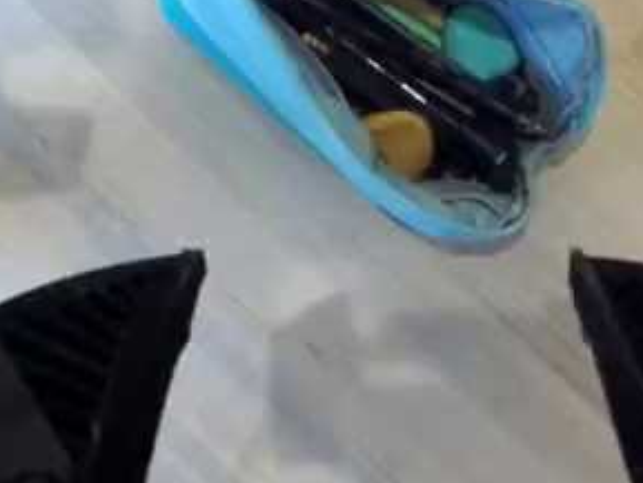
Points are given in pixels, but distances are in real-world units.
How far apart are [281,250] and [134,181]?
0.283ft

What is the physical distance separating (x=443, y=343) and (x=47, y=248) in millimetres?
212

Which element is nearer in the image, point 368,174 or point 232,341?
point 368,174

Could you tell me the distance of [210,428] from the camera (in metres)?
0.425

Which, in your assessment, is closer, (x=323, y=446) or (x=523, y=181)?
(x=523, y=181)

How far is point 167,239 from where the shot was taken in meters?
0.433

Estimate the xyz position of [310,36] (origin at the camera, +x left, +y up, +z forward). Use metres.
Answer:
(0.005, 0.099, 0.392)

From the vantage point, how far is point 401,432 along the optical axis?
415 mm

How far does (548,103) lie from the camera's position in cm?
37.8

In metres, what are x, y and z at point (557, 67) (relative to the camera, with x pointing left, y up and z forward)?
(-0.107, 0.079, 0.358)

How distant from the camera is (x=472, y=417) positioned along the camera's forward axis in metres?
0.411

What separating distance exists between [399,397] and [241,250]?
0.363 feet

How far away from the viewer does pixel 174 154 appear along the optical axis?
1.429ft

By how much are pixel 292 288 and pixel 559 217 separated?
14.2 centimetres

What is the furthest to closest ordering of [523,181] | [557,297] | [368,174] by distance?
[557,297] → [523,181] → [368,174]

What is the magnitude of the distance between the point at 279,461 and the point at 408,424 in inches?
2.67

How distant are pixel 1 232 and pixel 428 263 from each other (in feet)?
0.739

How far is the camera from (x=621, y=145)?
411 millimetres

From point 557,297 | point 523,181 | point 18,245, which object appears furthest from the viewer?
point 18,245

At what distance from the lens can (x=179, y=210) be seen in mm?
433

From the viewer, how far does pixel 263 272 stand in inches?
16.80

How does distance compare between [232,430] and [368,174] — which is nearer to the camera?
[368,174]

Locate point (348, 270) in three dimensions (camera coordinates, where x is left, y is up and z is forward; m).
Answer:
(-0.014, -0.015, 0.422)
